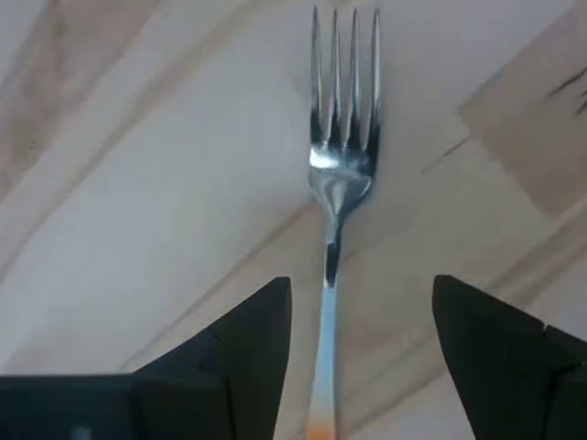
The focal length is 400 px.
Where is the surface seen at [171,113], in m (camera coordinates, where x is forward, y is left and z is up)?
(0.141, 0.042, 0.037)

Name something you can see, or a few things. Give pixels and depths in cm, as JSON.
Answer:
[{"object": "metal fork", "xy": [338, 185], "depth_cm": 13.0}]

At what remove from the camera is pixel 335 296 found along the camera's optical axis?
0.137m

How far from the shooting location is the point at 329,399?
144 millimetres

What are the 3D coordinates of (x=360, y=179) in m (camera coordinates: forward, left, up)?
(0.127, -0.022, 0.013)

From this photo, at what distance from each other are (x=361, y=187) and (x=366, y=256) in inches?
0.91

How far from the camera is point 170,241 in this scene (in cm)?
15.0

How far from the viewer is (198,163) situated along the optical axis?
0.464ft

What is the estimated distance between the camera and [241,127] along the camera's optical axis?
0.135 meters

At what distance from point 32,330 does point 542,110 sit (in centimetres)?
20.8

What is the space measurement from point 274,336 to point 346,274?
57 millimetres

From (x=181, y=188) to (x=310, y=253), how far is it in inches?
2.02

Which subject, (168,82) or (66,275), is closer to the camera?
(168,82)

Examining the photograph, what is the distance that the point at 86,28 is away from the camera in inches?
5.63

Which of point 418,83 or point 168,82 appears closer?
point 418,83

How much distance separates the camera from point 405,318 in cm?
13.2

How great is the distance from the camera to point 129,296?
15.8cm

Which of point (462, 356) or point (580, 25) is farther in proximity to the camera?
point (580, 25)
